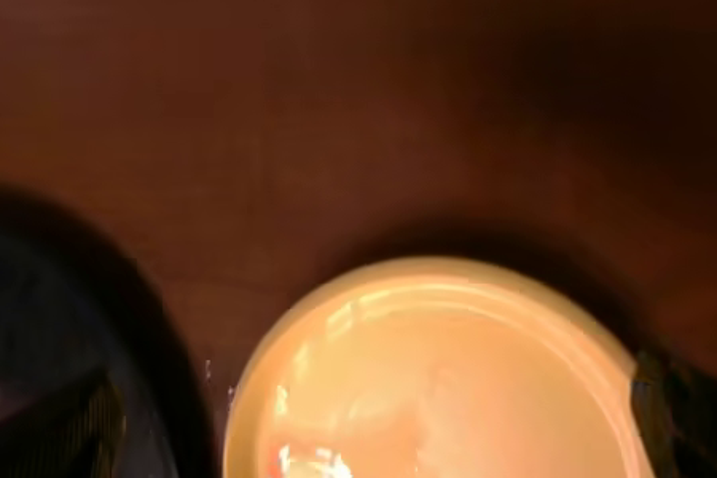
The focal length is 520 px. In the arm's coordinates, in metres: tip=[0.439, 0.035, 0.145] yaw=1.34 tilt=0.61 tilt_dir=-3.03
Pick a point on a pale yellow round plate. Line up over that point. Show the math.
Pale yellow round plate: pixel (435, 383)
Where the gripper would land: (435, 333)
Gap right in the picture ≈ -0.001 m
Gap up in the picture ≈ -0.023 m
Picture right, in the arm's axes = (cos(yaw), sin(yaw)) = (cos(1.34), sin(1.34)) = (0.229, 0.973)
Picture up, in the arm's axes = (-sin(yaw), cos(yaw)) = (-0.973, 0.229)
Move = gap right × picture right + gap up × picture up = -0.001 × (0.229, 0.973) + (-0.023) × (-0.973, 0.229) = (0.022, -0.006) m
Target = tip + move = (0.439, 0.035) + (0.022, -0.006) = (0.461, 0.029) m
Length of the move = √(0.022² + (-0.006)²) = 0.023 m
Lined up before the move (within 0.02 m)? 0.023 ≥ 0.02, so no
